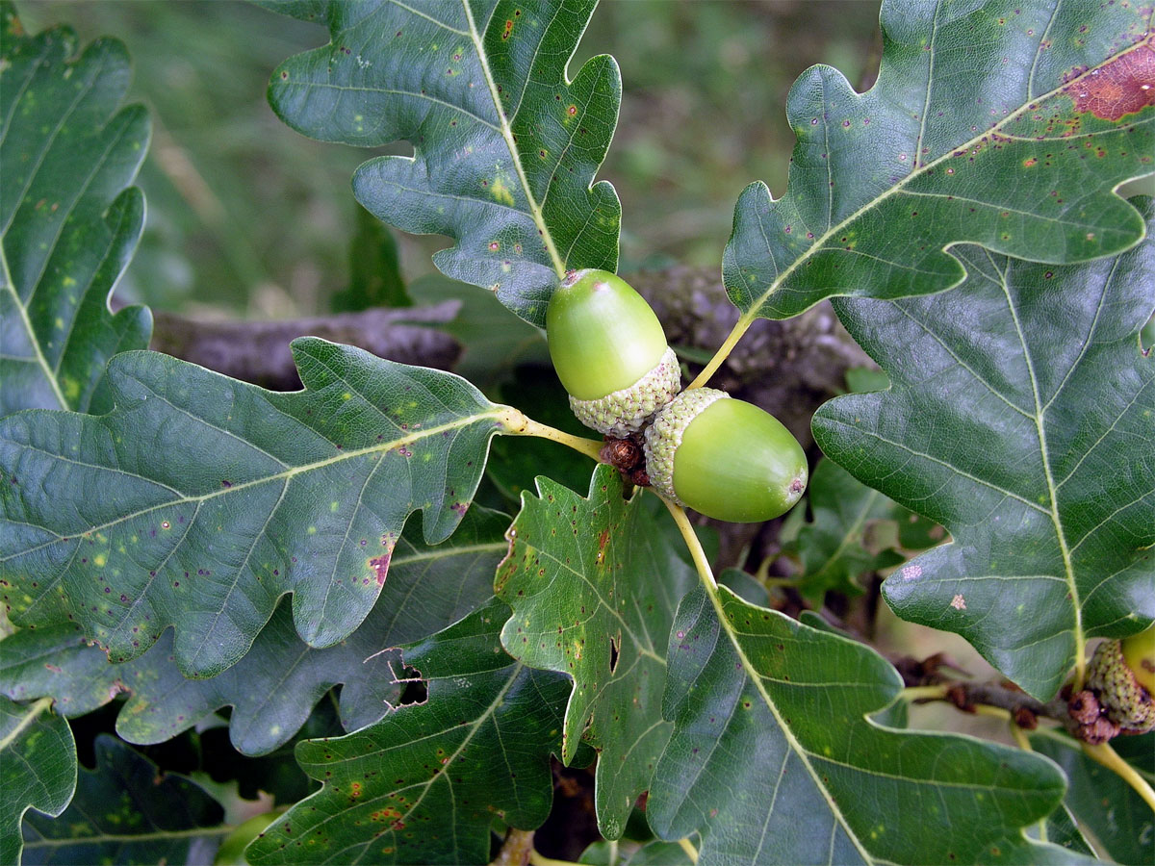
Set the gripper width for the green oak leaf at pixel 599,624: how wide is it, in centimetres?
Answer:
about 2.8 centimeters
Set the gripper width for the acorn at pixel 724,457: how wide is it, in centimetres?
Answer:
about 1.7 centimeters
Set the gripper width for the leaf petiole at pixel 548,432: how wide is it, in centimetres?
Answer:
about 0.2 centimeters
